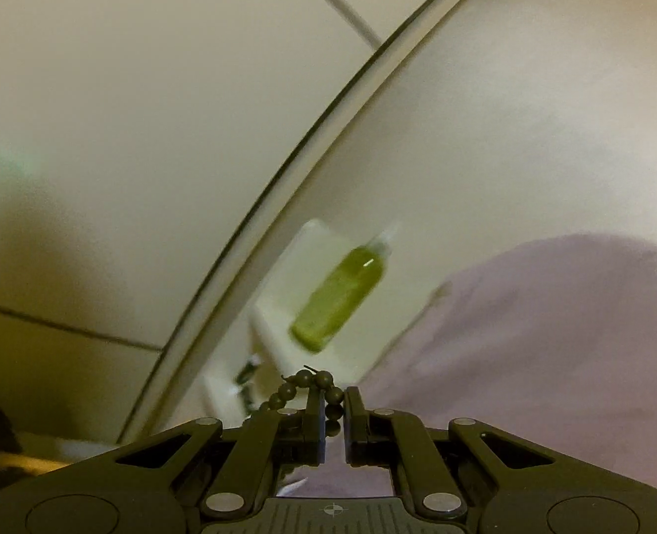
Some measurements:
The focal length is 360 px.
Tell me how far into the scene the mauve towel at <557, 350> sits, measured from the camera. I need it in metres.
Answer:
About 0.285 m from the camera.
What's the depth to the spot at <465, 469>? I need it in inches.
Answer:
Looks like 2.7 in.
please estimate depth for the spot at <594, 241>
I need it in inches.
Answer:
The depth is 11.6 in.
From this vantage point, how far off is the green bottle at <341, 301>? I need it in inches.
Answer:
Looks like 16.7 in.
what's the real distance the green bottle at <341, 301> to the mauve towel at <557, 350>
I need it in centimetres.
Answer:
About 24.2 cm.
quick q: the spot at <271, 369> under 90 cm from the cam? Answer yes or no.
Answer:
yes
